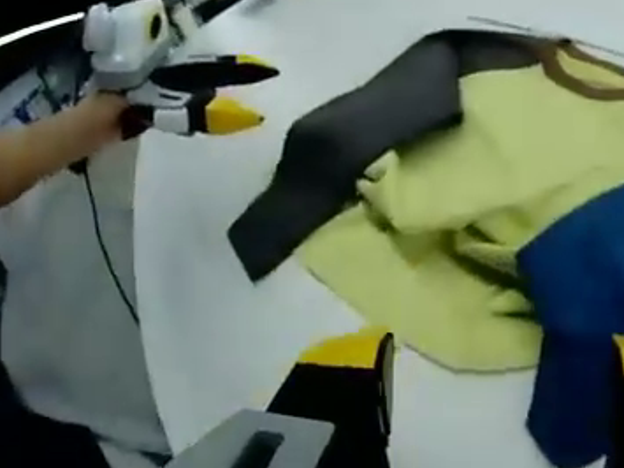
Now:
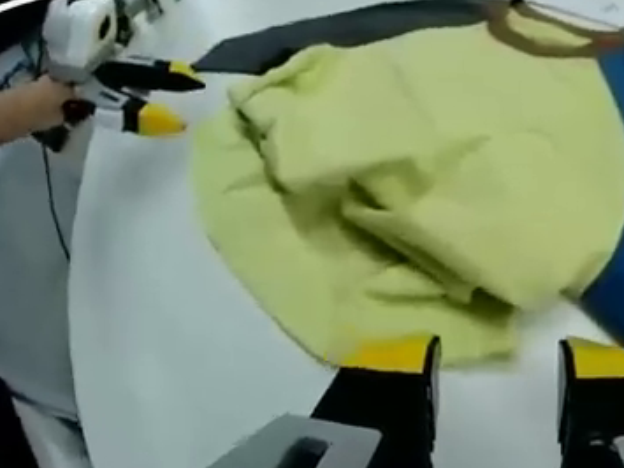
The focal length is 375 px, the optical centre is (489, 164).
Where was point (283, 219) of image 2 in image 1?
[393, 254]
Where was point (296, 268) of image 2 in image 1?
[414, 296]
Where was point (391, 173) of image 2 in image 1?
[499, 214]
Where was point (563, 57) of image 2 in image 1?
[614, 99]
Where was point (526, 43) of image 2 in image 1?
[580, 86]
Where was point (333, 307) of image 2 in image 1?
[456, 326]
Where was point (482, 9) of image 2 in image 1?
[533, 50]
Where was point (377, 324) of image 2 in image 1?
[497, 336]
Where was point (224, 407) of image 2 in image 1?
hidden
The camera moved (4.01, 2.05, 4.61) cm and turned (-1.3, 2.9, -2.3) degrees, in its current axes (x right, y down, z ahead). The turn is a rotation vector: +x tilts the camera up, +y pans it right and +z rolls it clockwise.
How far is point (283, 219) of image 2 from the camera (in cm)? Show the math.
Match in image 1: (393, 254)
Lens distortion: too large to triangulate
Depth ≈ 19.5 cm
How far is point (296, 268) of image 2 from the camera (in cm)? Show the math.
Match in image 1: (414, 296)
Lens distortion: too large to triangulate
Depth ≈ 17.2 cm
